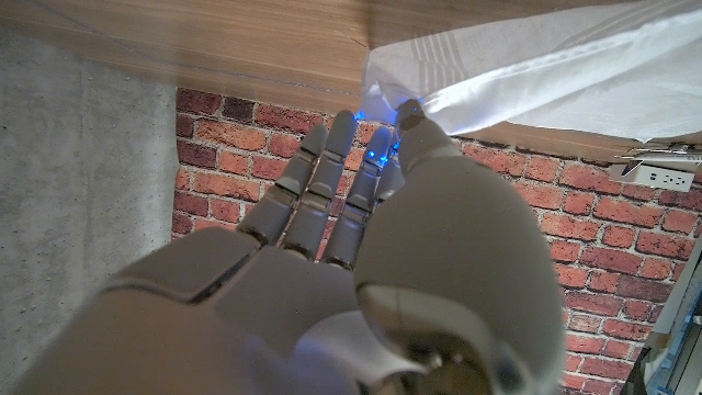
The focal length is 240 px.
Please give distance of the point at (610,296) from the point at (229,48).
(A) 45.7 in
(B) 22.9 in
(C) 32.3 in
(D) 64.5 in
=> (A) 45.7 in
Estimate the distance between the camera and the point at (610,296).
(A) 50.9 in
(B) 85.6 in
(C) 30.3 in
(D) 143.9 in
=> (C) 30.3 in
how far away is the point at (172,40) from the camera in this shot
(A) 12.7 in
(B) 20.2 in
=> (A) 12.7 in
Camera distance of the point at (119,123)?
(A) 103.1 in
(B) 24.6 in
(C) 12.0 in
(D) 50.4 in
=> (B) 24.6 in
whether the point at (229,48) is farther from the viewer than the point at (312,105)
(A) No
(B) Yes
=> (A) No
Checking: how far is the point at (169,194) from my camera right now?
(A) 16.9 in
(B) 29.7 in
(C) 92.1 in
(D) 52.3 in
=> (B) 29.7 in
Tell me the distance between the camera and the point at (534,193).
(A) 28.2 in
(B) 12.9 in
=> (A) 28.2 in
